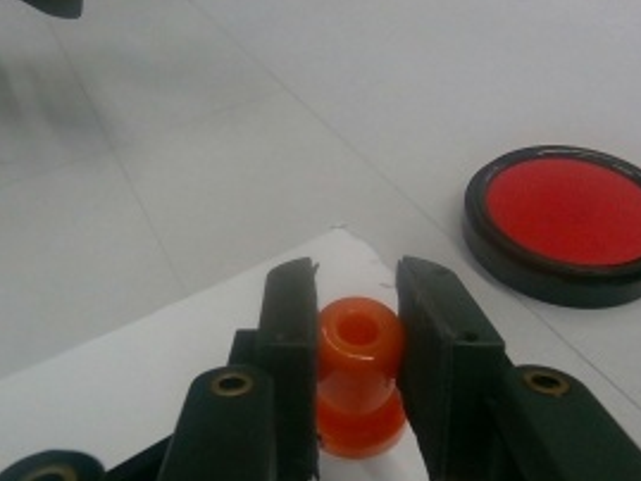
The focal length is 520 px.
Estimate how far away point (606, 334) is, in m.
0.154
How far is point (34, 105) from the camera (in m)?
0.275
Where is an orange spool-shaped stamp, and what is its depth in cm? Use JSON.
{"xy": [358, 408], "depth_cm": 9.6}
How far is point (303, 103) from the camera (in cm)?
25.7
